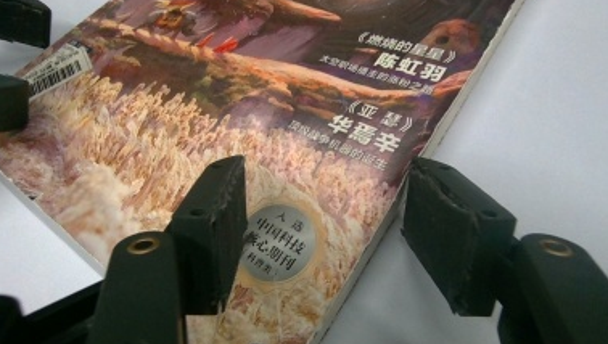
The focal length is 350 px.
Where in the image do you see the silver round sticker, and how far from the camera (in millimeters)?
(280, 245), 99 millimeters

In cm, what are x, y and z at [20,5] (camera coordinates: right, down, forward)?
(-13.1, -7.7, 15.8)

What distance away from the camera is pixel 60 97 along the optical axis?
149 millimetres

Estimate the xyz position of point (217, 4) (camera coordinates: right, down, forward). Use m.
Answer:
(-0.041, -0.079, 0.163)

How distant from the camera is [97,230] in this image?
0.373ft

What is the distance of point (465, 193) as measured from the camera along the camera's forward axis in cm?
7.2

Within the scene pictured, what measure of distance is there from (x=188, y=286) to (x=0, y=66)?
190mm

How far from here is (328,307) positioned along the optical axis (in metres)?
0.091

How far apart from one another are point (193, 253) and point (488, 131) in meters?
0.104

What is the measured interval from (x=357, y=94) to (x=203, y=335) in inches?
3.20

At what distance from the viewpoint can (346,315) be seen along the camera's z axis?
0.096 meters

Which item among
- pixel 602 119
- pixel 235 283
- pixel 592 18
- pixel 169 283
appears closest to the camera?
pixel 169 283

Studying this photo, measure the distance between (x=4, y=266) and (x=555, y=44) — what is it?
21.7 cm

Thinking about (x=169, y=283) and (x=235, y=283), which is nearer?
(x=169, y=283)

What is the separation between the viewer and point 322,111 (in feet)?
0.371

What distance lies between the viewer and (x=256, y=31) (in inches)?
5.85

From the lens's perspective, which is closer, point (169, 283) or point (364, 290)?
point (169, 283)

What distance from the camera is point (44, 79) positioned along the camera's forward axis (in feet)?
0.512
